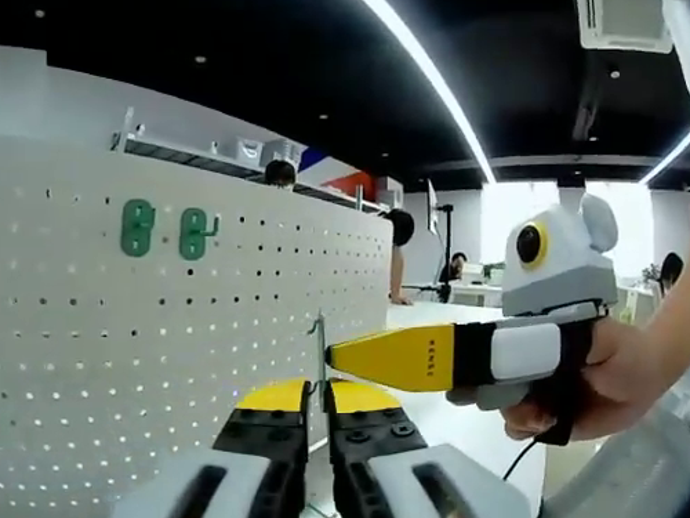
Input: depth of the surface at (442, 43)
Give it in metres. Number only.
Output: 1.983
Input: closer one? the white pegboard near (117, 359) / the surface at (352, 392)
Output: surface at (352, 392)
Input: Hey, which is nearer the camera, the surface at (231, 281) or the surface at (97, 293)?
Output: surface at (97, 293)
